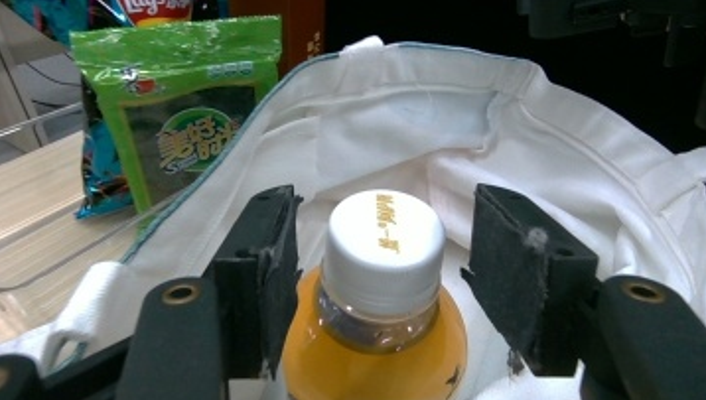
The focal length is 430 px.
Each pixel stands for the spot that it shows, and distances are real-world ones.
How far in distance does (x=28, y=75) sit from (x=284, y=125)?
7.279ft

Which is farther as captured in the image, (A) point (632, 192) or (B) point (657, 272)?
(A) point (632, 192)

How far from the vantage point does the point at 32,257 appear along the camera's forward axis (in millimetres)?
312

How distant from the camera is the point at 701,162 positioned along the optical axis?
215 millimetres

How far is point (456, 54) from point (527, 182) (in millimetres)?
97

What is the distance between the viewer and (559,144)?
0.889ft

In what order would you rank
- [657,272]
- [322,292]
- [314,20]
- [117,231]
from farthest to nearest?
1. [117,231]
2. [314,20]
3. [657,272]
4. [322,292]

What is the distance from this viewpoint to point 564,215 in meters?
0.256

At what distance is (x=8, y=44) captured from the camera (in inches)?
50.44

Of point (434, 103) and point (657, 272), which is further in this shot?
point (434, 103)

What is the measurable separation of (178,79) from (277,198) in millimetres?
190

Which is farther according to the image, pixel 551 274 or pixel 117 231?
pixel 117 231

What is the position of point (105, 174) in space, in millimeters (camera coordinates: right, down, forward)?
(-183, -19, 314)

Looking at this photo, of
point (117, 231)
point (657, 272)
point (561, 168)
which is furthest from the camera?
point (117, 231)

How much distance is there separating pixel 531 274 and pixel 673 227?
0.607 feet

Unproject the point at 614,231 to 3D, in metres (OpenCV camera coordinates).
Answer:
(0.145, 0.017, 0.237)

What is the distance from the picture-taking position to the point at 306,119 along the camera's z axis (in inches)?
9.35

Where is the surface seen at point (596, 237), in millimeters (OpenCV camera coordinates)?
(139, 21, 244)

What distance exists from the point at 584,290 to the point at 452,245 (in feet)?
0.826

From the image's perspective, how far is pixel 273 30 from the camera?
0.868ft

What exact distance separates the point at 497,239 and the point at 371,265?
29 millimetres

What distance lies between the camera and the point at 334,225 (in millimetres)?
87

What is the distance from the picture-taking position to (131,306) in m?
0.135
